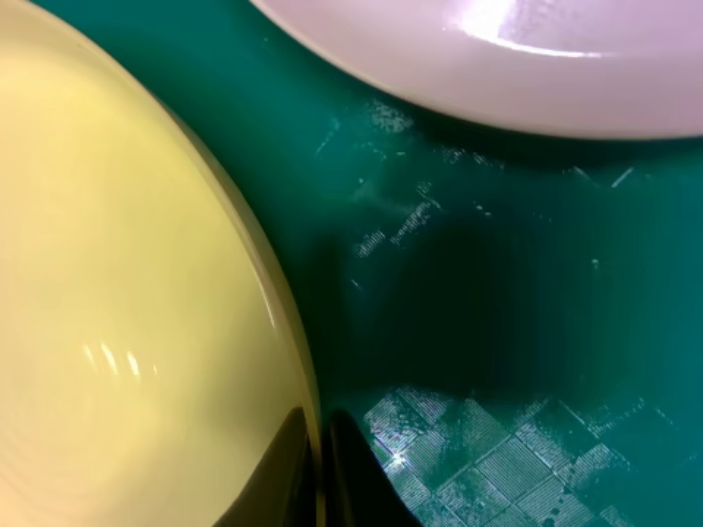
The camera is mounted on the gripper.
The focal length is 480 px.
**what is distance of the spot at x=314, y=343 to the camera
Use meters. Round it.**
approx. 0.12 meters

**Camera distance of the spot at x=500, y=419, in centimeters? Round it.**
approx. 11 centimeters

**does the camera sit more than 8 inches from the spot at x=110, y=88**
nope

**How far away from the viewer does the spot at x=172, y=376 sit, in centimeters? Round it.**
approx. 13 centimeters

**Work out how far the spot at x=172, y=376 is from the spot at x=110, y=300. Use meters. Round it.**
approx. 0.03 meters

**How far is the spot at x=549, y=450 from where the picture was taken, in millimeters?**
approx. 110 millimeters

